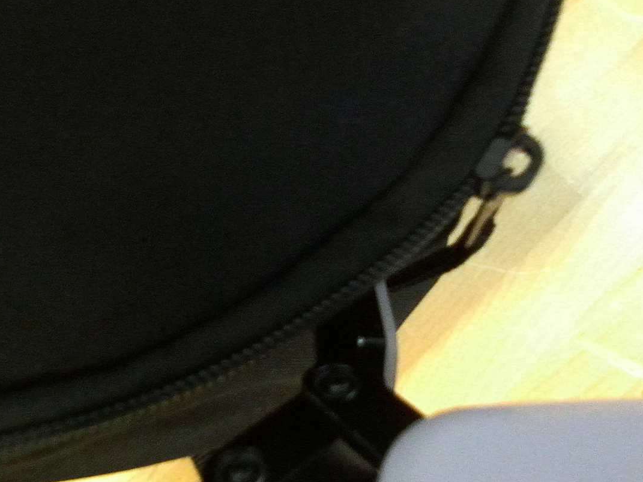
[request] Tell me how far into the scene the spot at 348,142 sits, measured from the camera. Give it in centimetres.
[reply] 11.2
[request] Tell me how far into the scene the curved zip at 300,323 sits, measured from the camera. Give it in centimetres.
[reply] 10.7
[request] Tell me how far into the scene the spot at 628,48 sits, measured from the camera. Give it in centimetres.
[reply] 25.3
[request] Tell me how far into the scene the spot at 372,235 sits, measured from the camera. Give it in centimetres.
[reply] 11.0
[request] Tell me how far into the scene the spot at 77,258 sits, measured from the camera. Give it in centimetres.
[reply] 10.3
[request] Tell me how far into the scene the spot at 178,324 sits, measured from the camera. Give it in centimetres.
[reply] 10.6
